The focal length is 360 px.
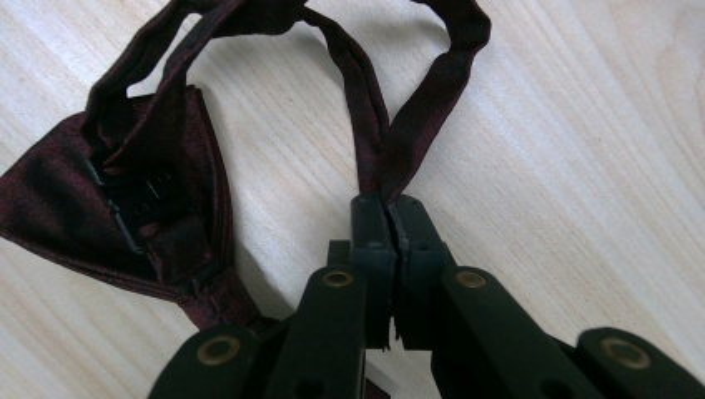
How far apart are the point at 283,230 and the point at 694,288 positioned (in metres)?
0.138

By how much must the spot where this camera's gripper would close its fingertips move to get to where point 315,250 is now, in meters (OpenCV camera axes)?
(-0.020, 0.009, -0.001)

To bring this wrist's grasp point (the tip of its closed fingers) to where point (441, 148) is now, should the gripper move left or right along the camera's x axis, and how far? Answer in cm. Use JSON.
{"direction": "right", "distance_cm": 1.9}

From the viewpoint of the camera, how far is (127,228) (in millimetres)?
89

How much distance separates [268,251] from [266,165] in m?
0.026

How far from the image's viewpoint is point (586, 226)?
0.116 meters

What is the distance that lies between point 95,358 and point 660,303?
7.18 inches

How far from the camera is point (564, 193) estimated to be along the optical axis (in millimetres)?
115

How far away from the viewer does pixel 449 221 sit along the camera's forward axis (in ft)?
0.373

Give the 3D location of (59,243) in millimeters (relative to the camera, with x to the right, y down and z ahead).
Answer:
(-80, 12, 98)

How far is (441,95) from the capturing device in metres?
0.087

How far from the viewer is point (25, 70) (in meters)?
0.102

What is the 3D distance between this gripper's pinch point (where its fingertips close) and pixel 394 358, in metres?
0.045

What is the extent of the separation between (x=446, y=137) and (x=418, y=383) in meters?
0.080

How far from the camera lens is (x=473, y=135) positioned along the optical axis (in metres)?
0.112

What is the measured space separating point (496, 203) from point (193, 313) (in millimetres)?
91

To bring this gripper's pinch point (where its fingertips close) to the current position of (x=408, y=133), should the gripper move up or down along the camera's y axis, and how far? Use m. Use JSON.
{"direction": "up", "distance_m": 0.022}

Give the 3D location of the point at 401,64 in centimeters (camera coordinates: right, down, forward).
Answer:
(1.5, -4.1, 10.8)

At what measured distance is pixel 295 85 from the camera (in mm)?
107

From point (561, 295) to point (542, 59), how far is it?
76mm

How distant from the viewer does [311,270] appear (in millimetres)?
112

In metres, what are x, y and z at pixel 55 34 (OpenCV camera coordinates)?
(-0.084, -0.047, 0.102)
